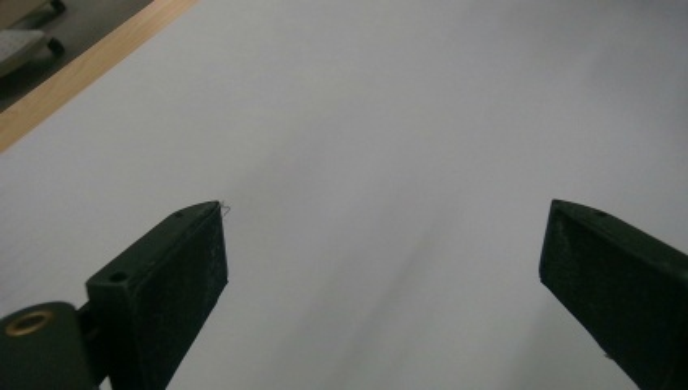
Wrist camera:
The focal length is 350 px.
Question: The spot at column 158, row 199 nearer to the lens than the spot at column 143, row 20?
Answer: Yes.

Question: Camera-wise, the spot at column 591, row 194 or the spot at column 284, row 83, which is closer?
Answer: The spot at column 591, row 194 is closer to the camera.

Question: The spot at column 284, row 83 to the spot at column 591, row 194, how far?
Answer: Straight line: 0.227 meters.

